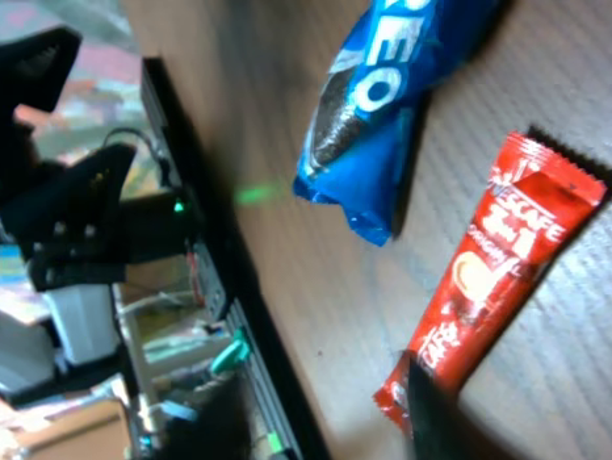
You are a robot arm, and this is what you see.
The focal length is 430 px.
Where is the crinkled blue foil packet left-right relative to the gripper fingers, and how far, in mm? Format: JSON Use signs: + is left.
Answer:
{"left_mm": -30}
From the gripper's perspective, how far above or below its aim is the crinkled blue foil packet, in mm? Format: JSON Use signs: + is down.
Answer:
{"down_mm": -71}
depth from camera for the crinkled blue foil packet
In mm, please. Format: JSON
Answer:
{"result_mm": 130}
